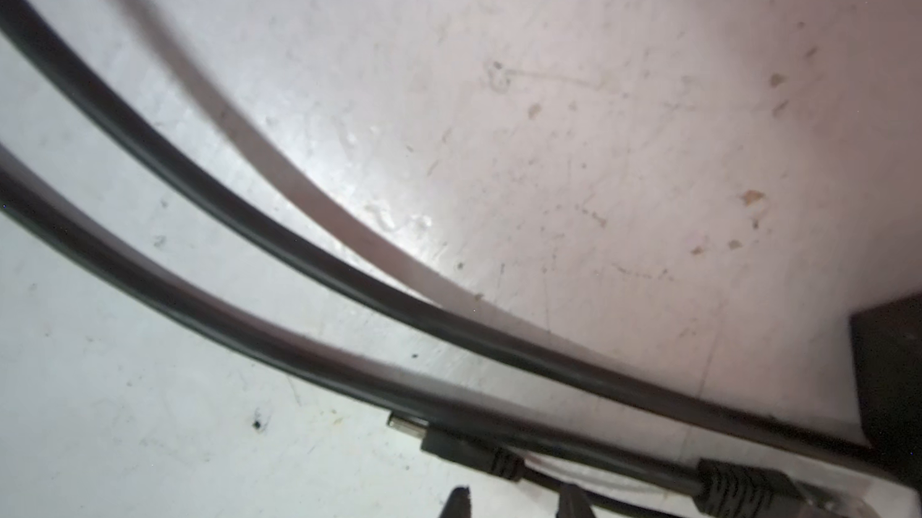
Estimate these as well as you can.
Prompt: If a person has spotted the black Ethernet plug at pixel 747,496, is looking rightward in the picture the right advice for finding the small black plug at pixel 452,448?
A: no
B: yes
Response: A

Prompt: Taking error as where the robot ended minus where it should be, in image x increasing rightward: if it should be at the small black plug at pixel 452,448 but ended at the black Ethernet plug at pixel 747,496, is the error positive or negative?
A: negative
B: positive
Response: B

